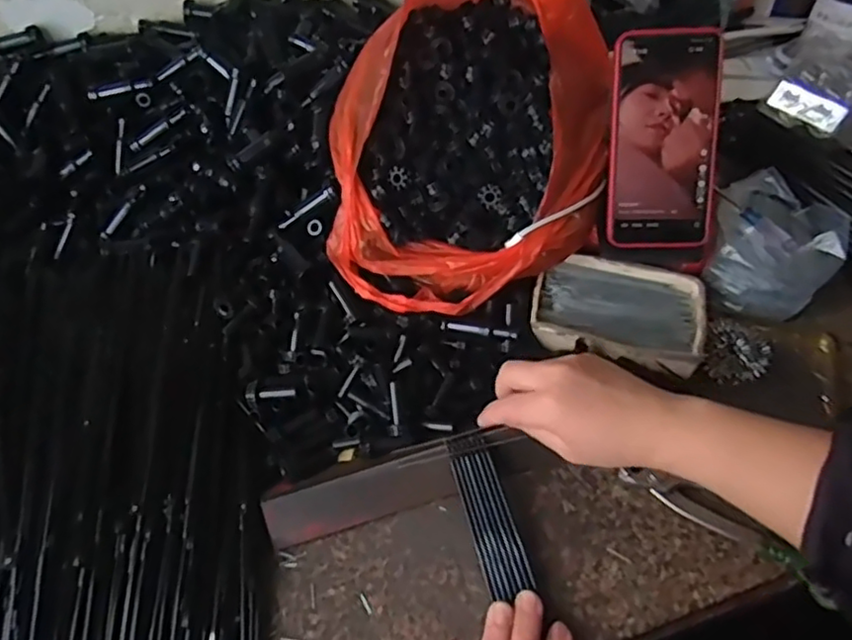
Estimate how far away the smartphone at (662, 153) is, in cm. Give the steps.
Edges: (671, 28), (656, 250)
Physical size parallel to the image plane ≈ 17.1 cm
Size in the image = √((671 - 656)² + (250 - 28)²) = 223 px
Focal length ≈ 640 px
Depth = focal length · physical size / size in the image = 640 · 17.1 / 223 = 49.1 cm
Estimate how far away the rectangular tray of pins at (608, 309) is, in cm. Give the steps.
Edges: (532, 295), (707, 331)
Physical size parallel to the image plane ≈ 14.3 cm
Size in the image = √((707 - 532)² + (331 - 295)²) = 179 px
Depth = focal length · physical size / size in the image = 640 · 14.3 / 179 = 51.1 cm
